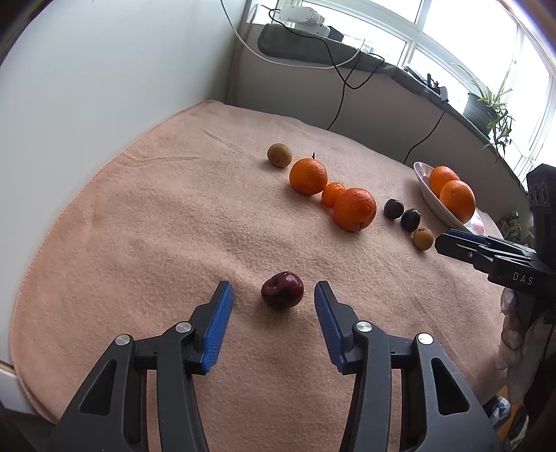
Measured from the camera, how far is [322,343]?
4.46 inches

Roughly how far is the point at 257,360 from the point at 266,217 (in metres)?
0.11

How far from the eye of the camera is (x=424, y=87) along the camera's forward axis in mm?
341

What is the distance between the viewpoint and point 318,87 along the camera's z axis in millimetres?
405

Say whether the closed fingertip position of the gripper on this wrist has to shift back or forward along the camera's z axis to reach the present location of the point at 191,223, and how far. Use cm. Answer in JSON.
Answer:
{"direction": "forward", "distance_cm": 2.0}

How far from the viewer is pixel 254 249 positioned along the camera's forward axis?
15.0 centimetres

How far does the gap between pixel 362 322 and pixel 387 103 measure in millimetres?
527

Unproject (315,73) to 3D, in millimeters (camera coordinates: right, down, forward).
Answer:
(94, -358, 383)

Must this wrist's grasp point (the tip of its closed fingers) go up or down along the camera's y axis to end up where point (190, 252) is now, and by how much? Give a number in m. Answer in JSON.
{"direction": "up", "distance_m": 0.020}

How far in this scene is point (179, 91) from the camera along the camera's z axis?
24.5 centimetres

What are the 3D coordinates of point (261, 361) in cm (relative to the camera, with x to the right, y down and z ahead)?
(-0.6, 7.0, 9.9)

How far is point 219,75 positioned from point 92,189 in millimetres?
370

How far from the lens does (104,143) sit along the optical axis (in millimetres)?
145

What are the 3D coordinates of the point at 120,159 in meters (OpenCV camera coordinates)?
(-0.161, -0.076, 0.172)

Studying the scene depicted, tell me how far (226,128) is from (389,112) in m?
0.40

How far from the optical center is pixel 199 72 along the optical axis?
271mm

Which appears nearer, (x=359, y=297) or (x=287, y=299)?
(x=287, y=299)

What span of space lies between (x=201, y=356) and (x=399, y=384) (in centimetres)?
12.9

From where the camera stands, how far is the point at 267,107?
18.19 inches

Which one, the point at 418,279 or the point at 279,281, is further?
the point at 418,279

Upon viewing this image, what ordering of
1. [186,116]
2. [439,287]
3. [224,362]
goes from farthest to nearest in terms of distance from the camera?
[186,116] → [439,287] → [224,362]

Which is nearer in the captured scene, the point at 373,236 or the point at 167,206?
the point at 167,206

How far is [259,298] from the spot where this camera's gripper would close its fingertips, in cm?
1.2

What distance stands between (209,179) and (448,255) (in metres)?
0.23

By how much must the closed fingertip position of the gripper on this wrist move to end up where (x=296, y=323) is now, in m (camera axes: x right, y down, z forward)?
(0.014, 0.020, -0.012)

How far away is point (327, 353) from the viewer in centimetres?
10.9

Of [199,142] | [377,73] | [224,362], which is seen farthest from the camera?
[377,73]
